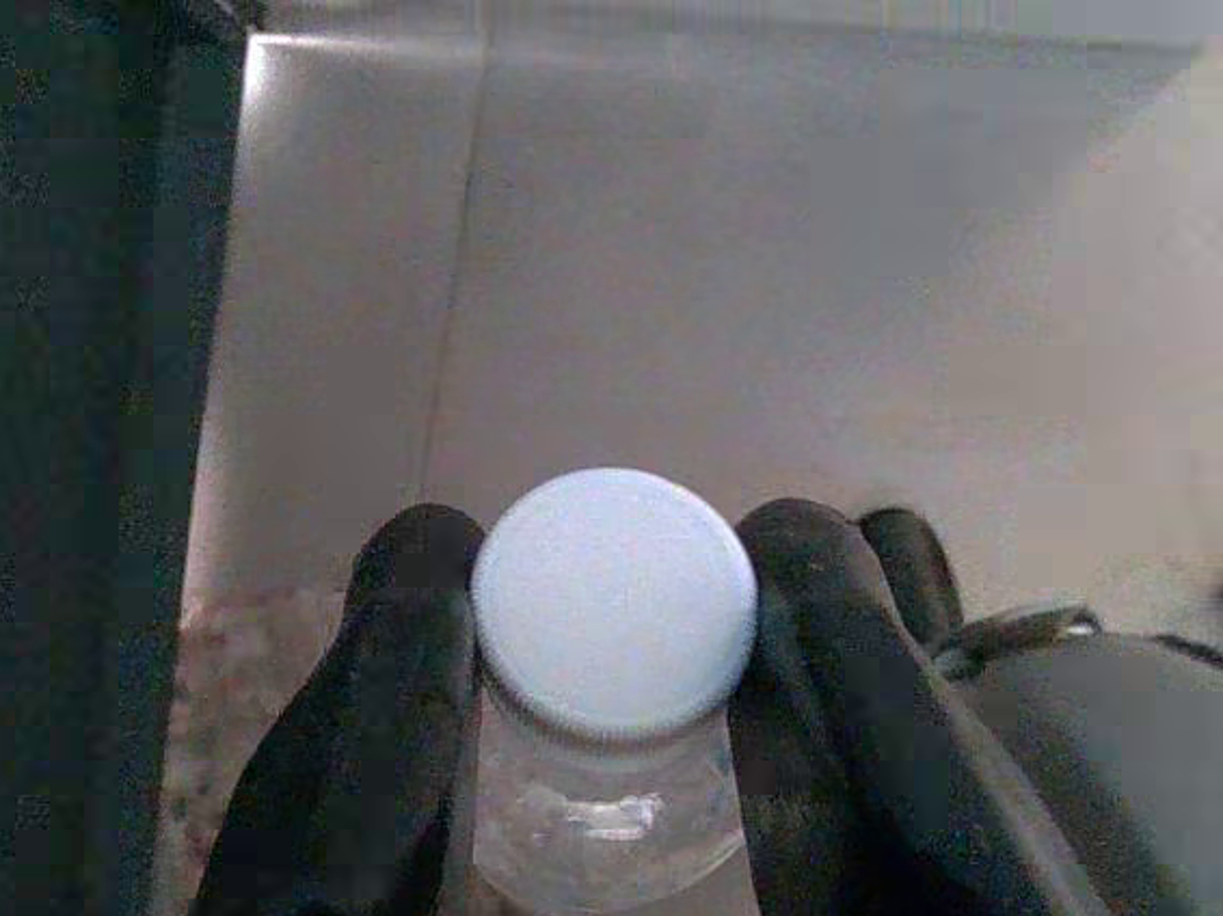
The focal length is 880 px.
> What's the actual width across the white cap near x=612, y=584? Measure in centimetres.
Best guess: 2.7 cm.
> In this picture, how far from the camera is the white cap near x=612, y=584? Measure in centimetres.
The white cap near x=612, y=584 sits about 8.6 cm away.
